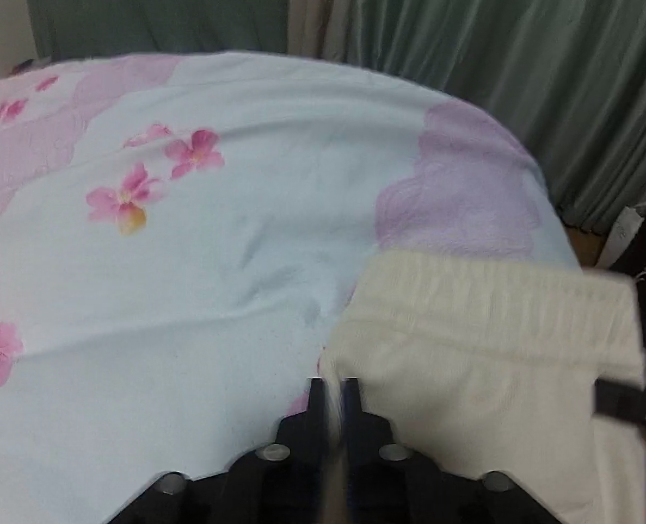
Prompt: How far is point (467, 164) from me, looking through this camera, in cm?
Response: Approximately 25.8 centimetres.

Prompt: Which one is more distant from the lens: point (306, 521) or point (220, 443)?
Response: Point (220, 443).

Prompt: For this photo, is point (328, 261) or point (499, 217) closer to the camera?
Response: Point (328, 261).

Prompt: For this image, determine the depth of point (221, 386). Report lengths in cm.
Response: Approximately 13.7 centimetres.

